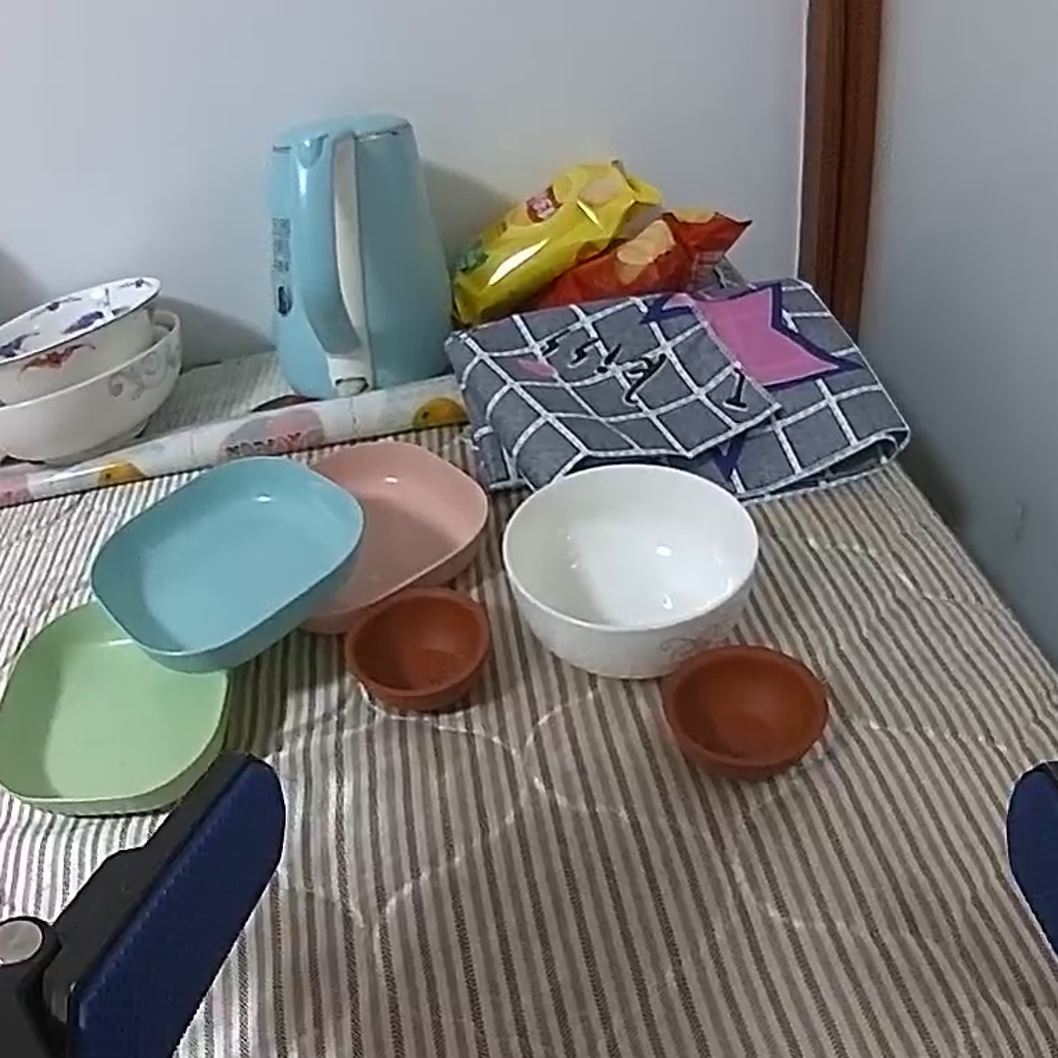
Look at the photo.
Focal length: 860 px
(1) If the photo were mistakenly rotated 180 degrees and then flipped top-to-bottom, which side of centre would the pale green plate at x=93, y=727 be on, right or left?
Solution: right
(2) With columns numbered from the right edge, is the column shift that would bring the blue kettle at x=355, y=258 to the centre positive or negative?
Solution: negative
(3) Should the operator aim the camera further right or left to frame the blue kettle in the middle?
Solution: left
